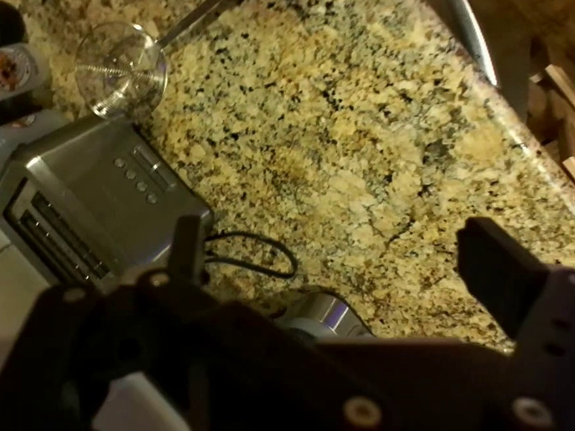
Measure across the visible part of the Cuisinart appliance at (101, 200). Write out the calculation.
Physical span ≈ 24.5 cm
Edges: (33, 265), (154, 151)
Span in pixels = √((154 - 33)² + (265 - 151)²) = 166 px
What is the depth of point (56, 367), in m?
0.09
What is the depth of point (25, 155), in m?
0.62
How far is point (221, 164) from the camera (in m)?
0.72
